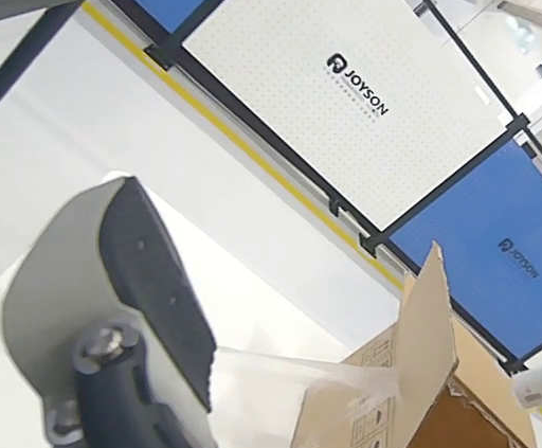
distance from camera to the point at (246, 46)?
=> 246.3 cm.
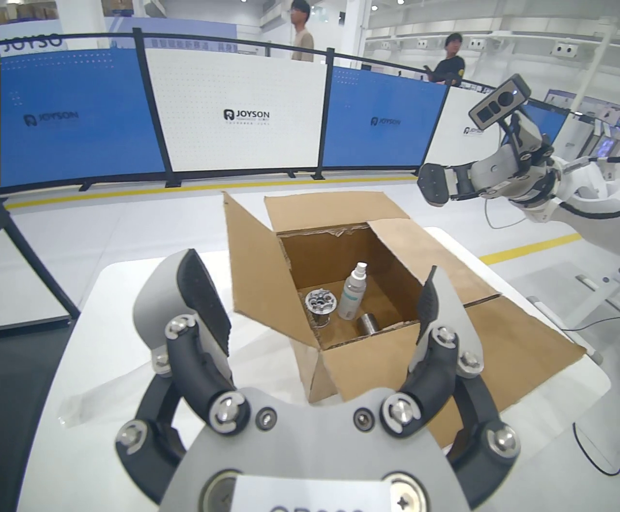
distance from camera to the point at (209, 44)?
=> 170.9 cm.
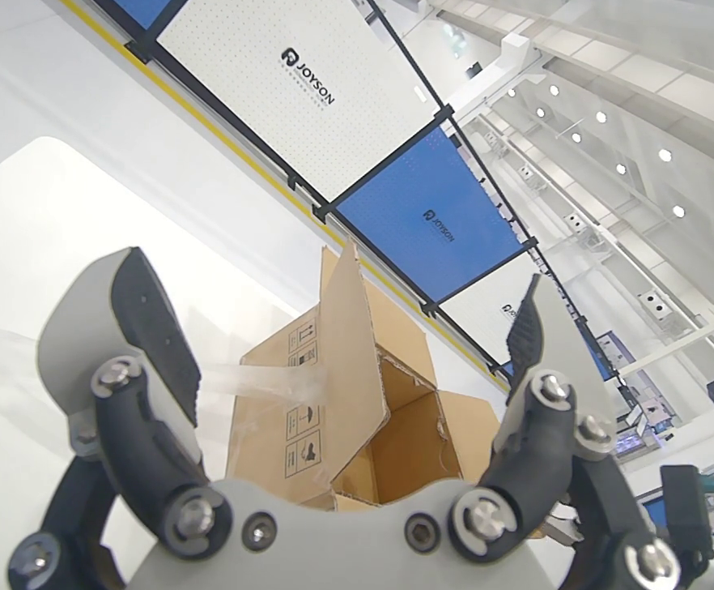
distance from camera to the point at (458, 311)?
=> 371.7 cm.
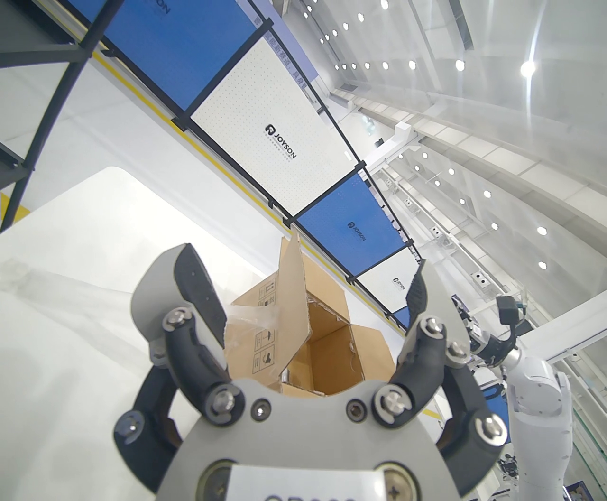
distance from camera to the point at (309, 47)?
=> 666.9 cm.
